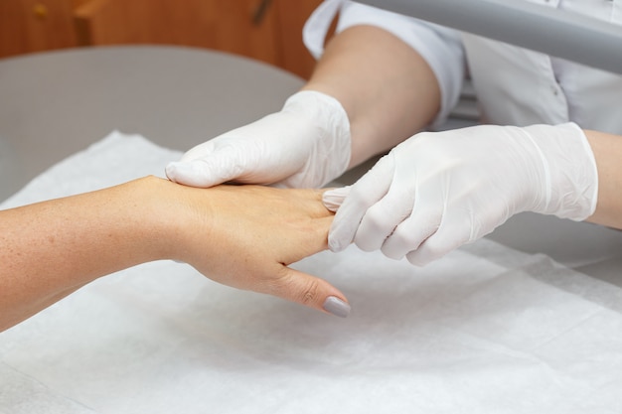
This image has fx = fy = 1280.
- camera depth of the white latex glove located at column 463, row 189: 87 centimetres.
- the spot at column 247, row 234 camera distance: 89 centimetres.
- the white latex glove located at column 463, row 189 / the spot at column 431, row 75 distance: 28 centimetres.
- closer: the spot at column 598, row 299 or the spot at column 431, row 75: The spot at column 598, row 299.
